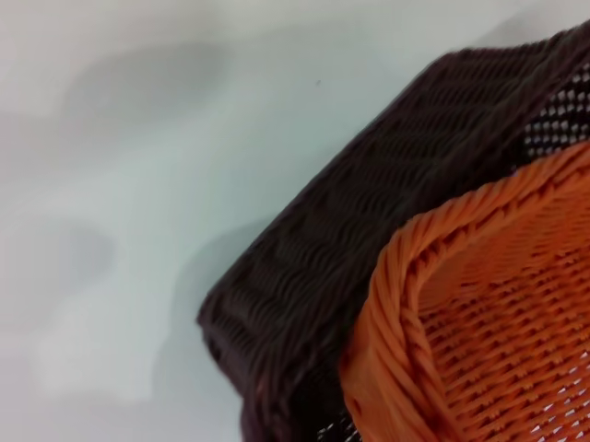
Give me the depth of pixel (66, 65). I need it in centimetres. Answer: 22.4 centimetres
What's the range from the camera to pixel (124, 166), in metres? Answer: 0.247 metres
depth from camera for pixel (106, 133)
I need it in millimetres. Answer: 239 millimetres
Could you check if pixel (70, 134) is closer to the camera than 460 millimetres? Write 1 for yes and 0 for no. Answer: 1
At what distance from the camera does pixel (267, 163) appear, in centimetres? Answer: 29.0 centimetres
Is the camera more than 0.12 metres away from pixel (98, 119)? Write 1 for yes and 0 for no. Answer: 1
